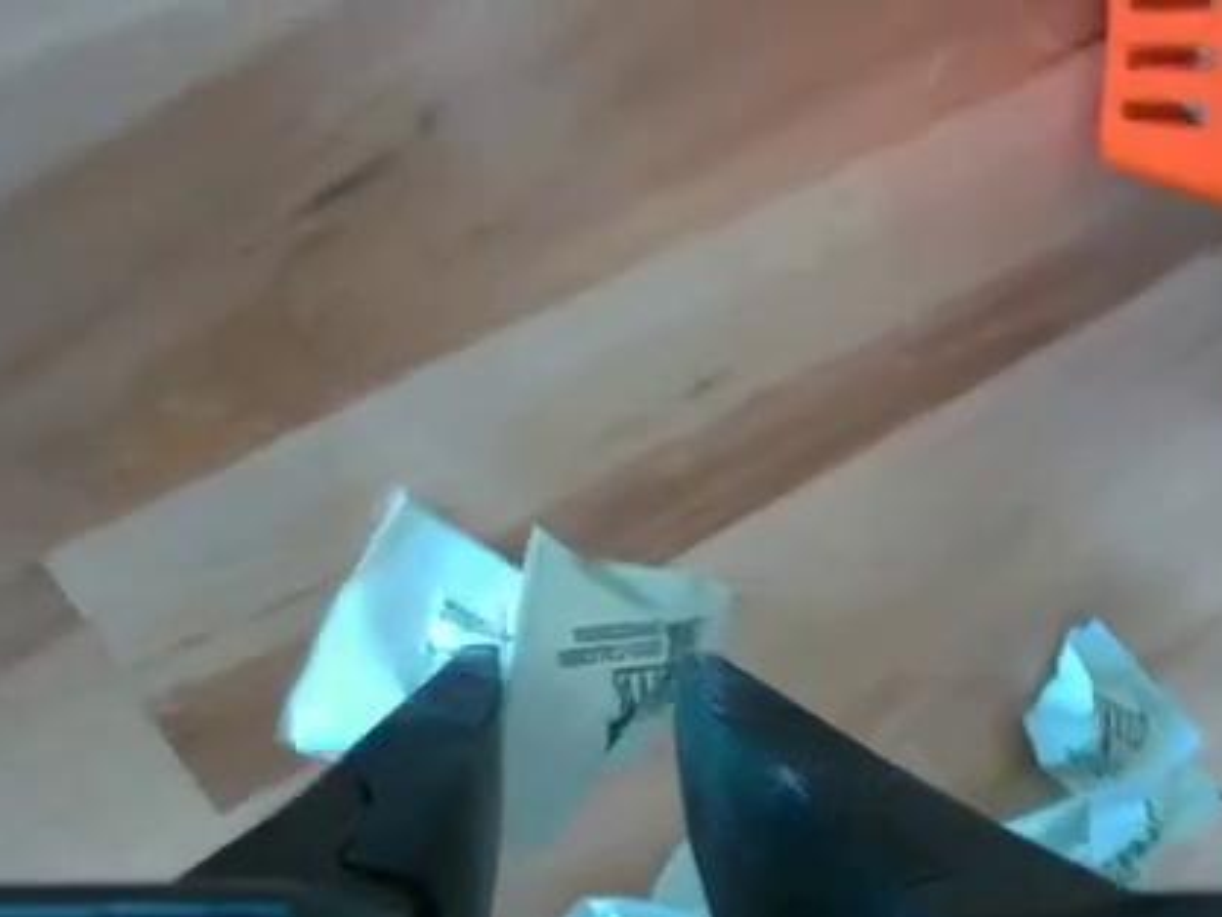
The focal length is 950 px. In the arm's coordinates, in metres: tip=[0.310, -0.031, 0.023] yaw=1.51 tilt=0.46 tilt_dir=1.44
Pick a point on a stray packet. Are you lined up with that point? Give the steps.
Stray packet: pixel (426, 602)
Where the gripper would land: (528, 633)
Gap right in the image ≈ -0.011 m
Gap up in the image ≈ 0.003 m
Image right, in the arm's axes = (cos(yaw), sin(yaw)) = (cos(1.51), sin(1.51)) = (0.061, 0.998)
Image up, in the arm's axes = (-sin(yaw), cos(yaw)) = (-0.998, 0.061)
Move = gap right · image right + gap up · image up = -0.011 · (0.061, 0.998) + 0.003 · (-0.998, 0.061) = (-0.004, -0.011) m
Goal = tip + move = (0.310, -0.031) + (-0.004, -0.011) = (0.306, -0.042) m
Length of the move = √((-0.004)² + (-0.011)²) = 0.012 m
Lined up (within 0.02 m)? 0.012 < 0.02, so yes
